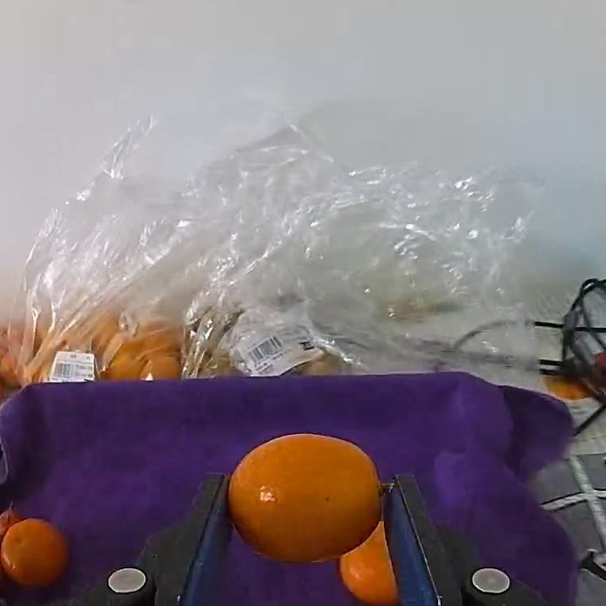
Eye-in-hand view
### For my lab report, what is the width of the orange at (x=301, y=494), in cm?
3.4cm

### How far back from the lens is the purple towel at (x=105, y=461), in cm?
31.2cm

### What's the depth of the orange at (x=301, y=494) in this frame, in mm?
104mm

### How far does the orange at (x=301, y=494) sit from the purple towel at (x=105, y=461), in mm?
253mm

